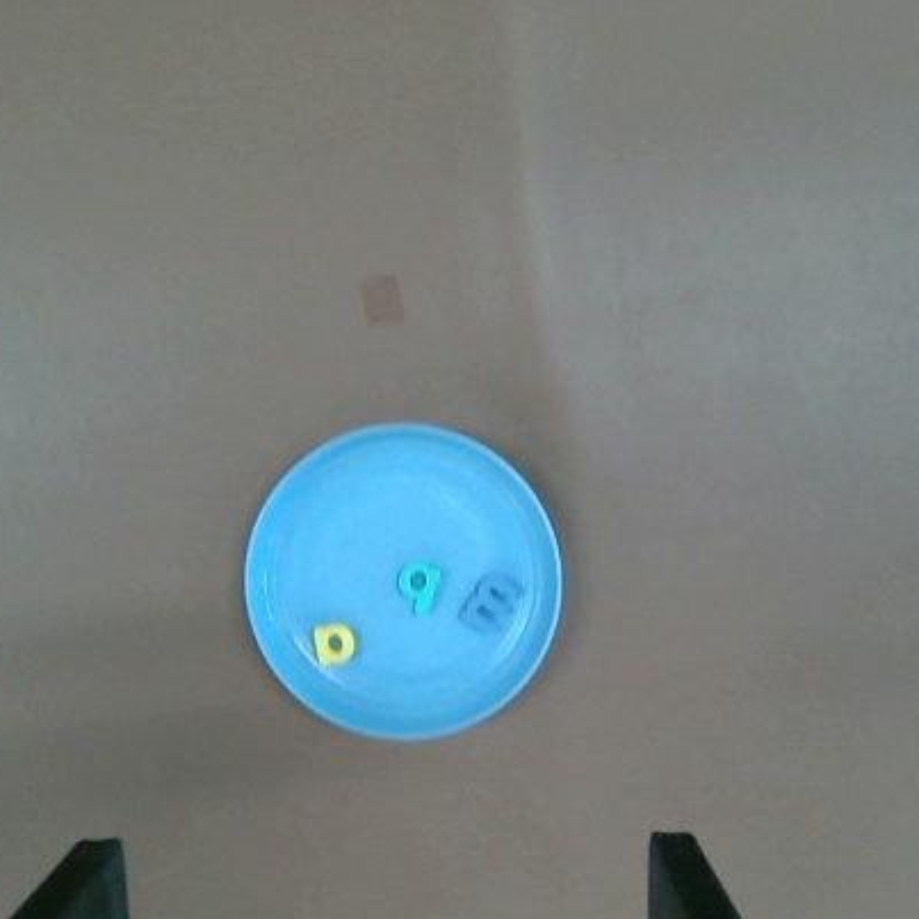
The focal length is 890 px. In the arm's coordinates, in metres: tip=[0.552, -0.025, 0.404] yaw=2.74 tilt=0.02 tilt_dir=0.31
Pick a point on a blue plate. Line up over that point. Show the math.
Blue plate: pixel (402, 552)
Going straight down, the gripper lands at: (441, 551)
Gap right in the image ≈ -0.026 m
Gap up in the image ≈ 0.000 m
Image right, in the arm's axes = (cos(yaw), sin(yaw)) = (cos(2.74), sin(2.74)) = (-0.920, 0.391)
Image up, in the arm's axes = (-sin(yaw), cos(yaw)) = (-0.391, -0.920)
Move = gap right × image right + gap up × image up = -0.026 × (-0.920, 0.391) + 0.000 × (-0.391, -0.920) = (0.024, -0.010) m
Goal = tip + move = (0.552, -0.025) + (0.024, -0.010) = (0.576, -0.035) m
Length of the move = √(0.024² + (-0.010)²) = 0.026 m
Lined up before the move (within 0.02 m)? 0.026 ≥ 0.02, so no
